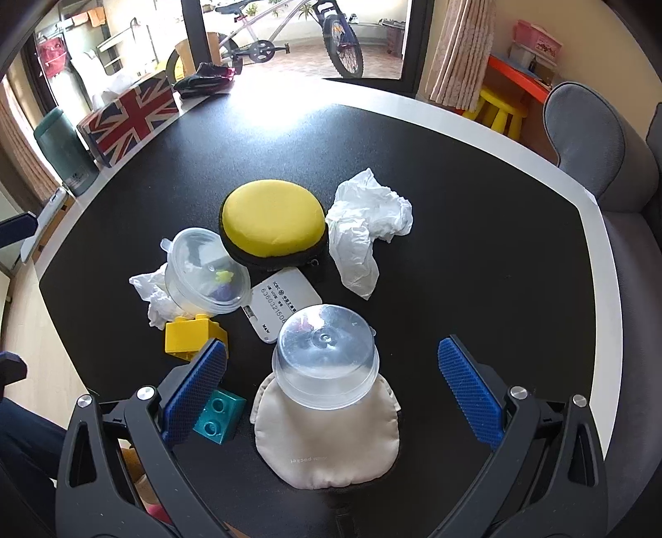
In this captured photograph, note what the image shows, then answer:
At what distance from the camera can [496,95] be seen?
0.800 meters

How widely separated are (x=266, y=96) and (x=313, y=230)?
316 mm

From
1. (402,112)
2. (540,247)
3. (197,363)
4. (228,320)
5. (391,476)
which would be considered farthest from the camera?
(402,112)

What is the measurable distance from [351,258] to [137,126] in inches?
16.25

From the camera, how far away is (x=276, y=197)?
0.169 metres

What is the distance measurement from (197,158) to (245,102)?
0.489 feet

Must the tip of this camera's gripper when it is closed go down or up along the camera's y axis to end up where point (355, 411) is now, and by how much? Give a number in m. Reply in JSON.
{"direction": "down", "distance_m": 0.041}

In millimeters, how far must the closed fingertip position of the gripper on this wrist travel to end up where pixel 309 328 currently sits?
13

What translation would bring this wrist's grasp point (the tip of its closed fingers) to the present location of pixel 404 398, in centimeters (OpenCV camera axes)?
(4.4, 4.4, 0.9)

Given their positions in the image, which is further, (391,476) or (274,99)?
(274,99)

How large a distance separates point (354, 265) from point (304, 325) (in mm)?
52

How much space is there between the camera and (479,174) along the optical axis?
9.39 inches

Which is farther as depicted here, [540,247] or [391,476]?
[540,247]

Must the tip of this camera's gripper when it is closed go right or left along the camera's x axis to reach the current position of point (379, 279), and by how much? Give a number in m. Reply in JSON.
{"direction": "right", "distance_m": 0.033}

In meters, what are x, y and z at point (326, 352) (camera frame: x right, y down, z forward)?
(-0.002, 0.041, 0.119)

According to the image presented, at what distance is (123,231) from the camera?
205mm

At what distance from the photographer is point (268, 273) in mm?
179

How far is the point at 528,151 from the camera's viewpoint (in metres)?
0.279

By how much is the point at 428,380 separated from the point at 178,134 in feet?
1.385

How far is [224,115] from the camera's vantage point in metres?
0.306

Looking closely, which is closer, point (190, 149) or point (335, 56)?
point (190, 149)

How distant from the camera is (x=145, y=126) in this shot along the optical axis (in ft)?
0.947

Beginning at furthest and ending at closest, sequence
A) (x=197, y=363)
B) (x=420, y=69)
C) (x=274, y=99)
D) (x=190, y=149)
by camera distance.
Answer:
(x=420, y=69), (x=274, y=99), (x=190, y=149), (x=197, y=363)

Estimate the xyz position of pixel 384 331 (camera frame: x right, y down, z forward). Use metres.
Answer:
(0.035, 0.041, 0.160)

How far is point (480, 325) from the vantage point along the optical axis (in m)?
0.159

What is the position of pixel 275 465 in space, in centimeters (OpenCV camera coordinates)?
(-3.0, 10.6, 10.4)

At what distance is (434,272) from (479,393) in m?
0.119
